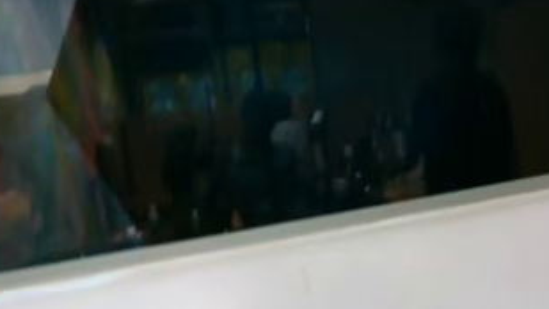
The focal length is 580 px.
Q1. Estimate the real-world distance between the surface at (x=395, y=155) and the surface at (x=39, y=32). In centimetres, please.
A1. ~49.9 cm

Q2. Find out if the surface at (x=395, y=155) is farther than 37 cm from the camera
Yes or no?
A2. yes

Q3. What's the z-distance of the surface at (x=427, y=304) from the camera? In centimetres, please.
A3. ~80.3 cm

